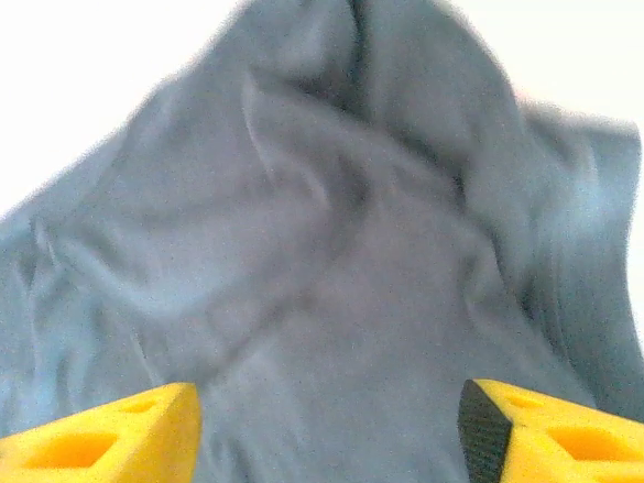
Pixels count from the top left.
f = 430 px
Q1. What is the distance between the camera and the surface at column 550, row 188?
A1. 159 mm

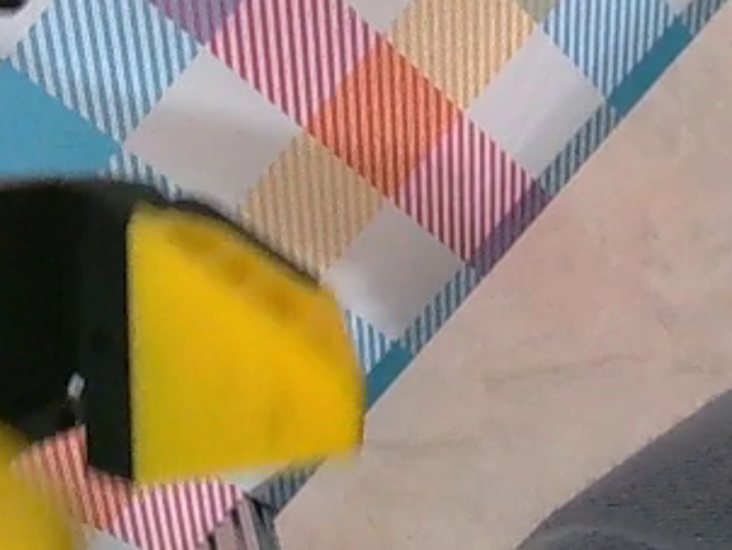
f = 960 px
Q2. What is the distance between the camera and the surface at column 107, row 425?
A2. 210 mm

